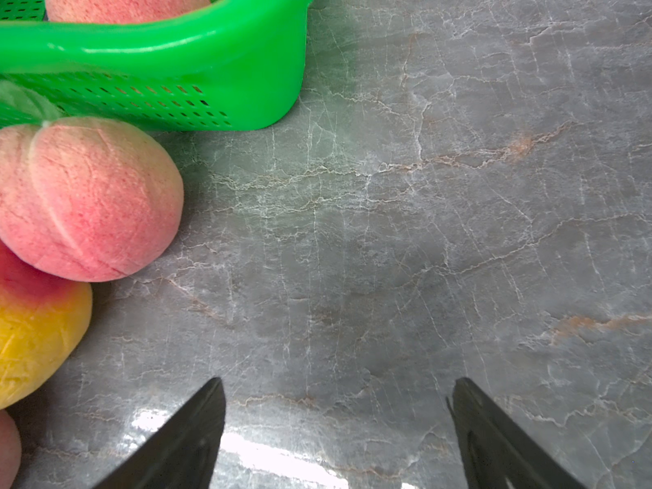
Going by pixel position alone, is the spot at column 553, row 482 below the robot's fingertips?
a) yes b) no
a

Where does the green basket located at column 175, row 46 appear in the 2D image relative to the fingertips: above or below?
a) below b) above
b

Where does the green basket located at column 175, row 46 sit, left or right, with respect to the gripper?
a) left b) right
a

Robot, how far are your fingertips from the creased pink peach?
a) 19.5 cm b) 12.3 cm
b

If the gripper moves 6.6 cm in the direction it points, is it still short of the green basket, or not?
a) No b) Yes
a

